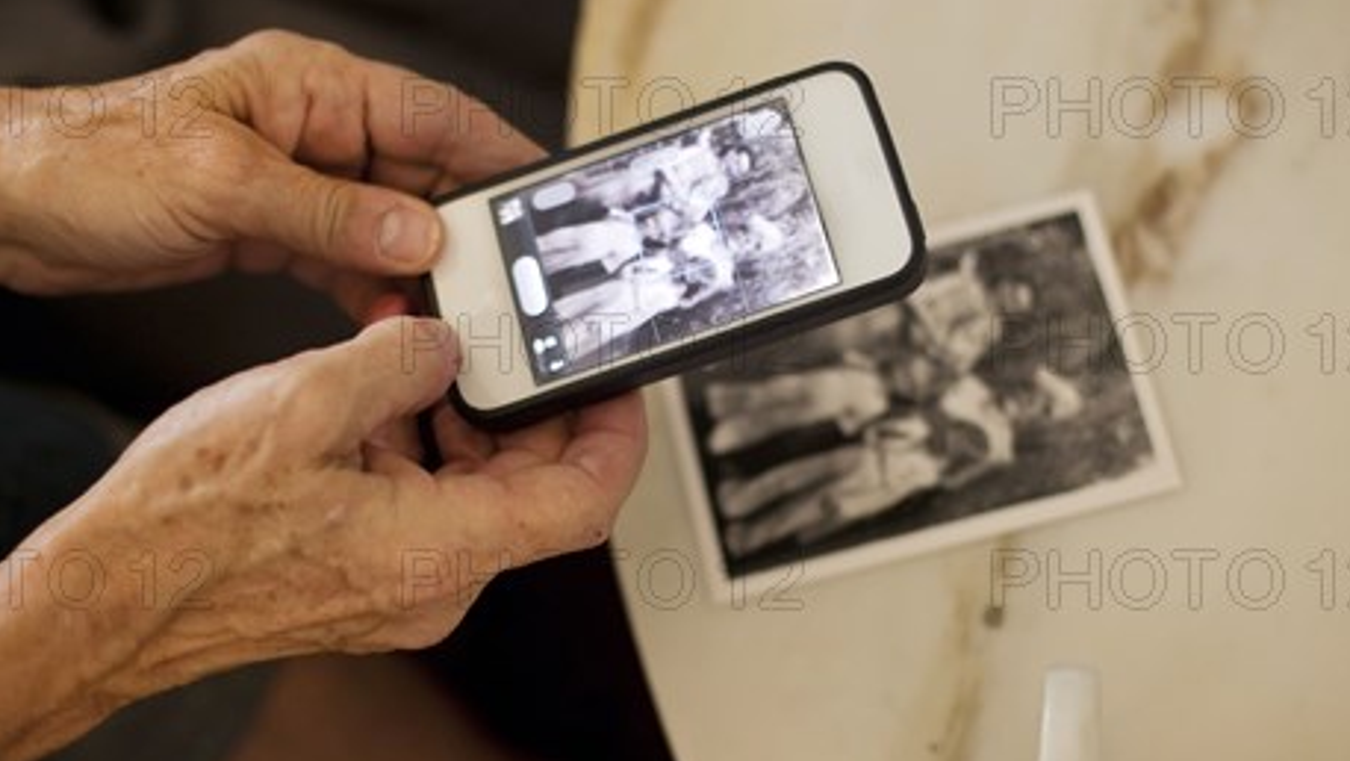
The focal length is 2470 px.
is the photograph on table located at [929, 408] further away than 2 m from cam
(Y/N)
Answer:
N
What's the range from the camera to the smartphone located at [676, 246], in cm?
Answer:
65.2
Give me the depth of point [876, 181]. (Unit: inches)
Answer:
25.2
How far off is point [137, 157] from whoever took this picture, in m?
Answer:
0.683
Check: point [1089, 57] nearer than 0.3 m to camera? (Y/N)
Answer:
N
